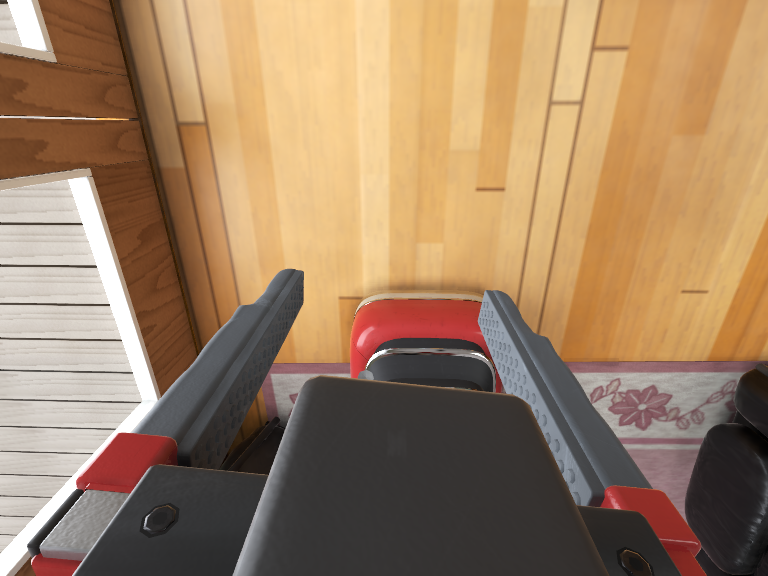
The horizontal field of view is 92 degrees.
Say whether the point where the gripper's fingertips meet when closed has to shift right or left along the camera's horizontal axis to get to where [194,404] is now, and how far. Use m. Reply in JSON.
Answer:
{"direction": "left", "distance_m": 0.047}

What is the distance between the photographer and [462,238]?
3.637 feet

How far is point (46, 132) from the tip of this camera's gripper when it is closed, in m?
0.936

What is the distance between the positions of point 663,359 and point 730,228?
45.8cm

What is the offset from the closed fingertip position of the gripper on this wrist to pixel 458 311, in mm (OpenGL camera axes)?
(203, -61, -854)

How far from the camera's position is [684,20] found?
87.5cm

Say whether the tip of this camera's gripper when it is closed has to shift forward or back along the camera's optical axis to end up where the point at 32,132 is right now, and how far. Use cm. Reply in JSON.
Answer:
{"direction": "forward", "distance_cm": 53.8}

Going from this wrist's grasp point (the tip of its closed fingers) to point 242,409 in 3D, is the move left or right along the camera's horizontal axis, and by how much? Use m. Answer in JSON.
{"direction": "left", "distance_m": 0.043}

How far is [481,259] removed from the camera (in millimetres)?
1133

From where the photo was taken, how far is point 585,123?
0.971 m

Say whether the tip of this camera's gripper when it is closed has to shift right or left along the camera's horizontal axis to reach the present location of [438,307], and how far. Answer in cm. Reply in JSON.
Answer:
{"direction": "right", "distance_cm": 15.0}

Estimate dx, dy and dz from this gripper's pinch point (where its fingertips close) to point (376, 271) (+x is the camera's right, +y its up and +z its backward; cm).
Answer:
(-2.8, 5.6, -99.3)

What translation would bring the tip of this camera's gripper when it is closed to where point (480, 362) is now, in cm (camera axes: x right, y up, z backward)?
(24.7, -19.0, -79.0)

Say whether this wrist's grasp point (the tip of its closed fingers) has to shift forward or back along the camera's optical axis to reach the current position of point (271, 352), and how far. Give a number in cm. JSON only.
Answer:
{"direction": "back", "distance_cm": 4.6}

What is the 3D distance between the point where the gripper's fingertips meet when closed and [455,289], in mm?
1033

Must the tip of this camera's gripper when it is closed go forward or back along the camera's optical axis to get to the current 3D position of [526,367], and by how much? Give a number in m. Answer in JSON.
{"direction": "back", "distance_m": 0.055}

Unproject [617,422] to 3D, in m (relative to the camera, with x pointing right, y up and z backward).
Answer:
(0.864, -0.498, -1.363)

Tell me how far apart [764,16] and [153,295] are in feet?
5.594

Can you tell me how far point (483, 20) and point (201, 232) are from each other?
0.961 metres

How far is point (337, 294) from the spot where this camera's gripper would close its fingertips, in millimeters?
1042
